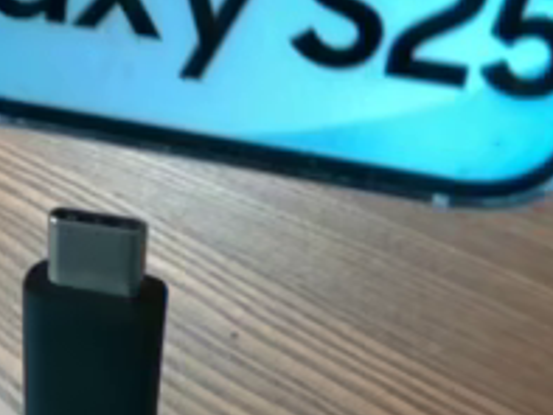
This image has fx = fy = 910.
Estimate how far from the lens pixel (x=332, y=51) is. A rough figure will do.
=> 66 mm
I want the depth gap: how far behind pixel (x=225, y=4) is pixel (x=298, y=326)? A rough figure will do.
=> 321 mm
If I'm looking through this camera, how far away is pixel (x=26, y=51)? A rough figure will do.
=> 68 mm
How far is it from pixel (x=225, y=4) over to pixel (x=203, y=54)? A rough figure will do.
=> 4 mm
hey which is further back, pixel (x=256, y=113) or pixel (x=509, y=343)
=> Pixel (x=509, y=343)
